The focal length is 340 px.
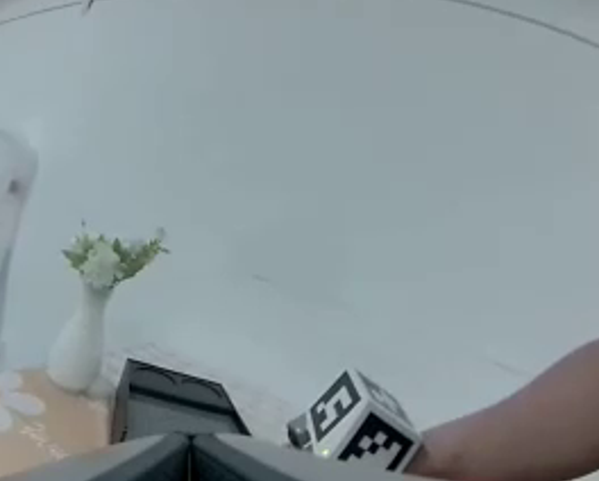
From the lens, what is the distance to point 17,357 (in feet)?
3.453

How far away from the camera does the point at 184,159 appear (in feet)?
3.655

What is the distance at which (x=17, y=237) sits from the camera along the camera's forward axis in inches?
45.53

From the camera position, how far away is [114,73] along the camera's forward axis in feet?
4.050

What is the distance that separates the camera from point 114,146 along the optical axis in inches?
45.79

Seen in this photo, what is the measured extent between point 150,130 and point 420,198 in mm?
929

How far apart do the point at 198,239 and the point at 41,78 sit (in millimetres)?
1264

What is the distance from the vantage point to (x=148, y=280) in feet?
3.448

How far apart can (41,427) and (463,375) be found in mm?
994

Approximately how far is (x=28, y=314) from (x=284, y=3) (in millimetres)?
1609

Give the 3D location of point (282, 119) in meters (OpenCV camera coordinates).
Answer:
(-0.042, -0.389, 1.101)

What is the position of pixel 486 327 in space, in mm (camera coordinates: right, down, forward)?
(519, 223, 935)

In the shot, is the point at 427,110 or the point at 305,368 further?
the point at 427,110

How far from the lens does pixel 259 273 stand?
101.9 centimetres

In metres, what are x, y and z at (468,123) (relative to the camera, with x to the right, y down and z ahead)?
(0.515, -0.344, 1.039)

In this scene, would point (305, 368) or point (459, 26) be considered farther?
point (459, 26)

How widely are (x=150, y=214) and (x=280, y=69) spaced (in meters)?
0.668

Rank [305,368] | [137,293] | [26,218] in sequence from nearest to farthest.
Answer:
1. [305,368]
2. [137,293]
3. [26,218]

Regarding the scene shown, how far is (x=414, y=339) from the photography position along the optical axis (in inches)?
37.36

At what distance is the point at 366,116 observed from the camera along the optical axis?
3.523 feet

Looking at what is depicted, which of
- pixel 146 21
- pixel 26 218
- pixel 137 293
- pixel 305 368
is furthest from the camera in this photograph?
pixel 146 21

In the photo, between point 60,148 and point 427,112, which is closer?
point 427,112

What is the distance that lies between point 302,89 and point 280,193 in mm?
362
